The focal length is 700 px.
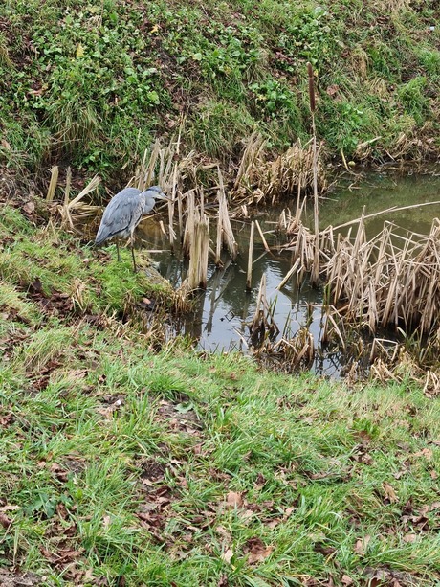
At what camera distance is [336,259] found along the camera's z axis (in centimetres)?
795

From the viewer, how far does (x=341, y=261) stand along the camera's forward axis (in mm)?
7855

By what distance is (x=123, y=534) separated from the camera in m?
3.50

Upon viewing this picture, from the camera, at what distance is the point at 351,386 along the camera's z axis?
6383mm

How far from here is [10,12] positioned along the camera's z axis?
443 inches

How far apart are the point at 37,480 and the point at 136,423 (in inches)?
29.2

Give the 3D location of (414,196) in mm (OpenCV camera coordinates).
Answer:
(3397, -1686, 12281)

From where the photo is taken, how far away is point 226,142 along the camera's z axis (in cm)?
1155

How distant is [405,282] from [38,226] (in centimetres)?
452

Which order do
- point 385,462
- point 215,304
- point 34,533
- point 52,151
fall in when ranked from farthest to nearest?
point 52,151, point 215,304, point 385,462, point 34,533

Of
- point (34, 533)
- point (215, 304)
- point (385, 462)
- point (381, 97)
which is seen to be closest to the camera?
point (34, 533)

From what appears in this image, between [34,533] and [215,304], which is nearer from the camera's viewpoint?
[34,533]

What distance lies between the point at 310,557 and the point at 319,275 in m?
5.48

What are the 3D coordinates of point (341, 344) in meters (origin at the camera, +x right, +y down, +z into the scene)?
(1.29, 0.53, 7.42)

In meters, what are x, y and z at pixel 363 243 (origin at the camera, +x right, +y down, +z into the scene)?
(1.62, -0.56, 7.98)

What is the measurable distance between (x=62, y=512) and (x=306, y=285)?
560 centimetres

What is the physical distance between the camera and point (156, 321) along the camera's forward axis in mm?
7453

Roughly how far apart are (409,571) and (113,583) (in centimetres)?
157

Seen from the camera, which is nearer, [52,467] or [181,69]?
[52,467]

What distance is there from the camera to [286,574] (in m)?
3.56

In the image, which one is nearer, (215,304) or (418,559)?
(418,559)

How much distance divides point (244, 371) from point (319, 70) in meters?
9.05

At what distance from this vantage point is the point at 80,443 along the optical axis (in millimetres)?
4008
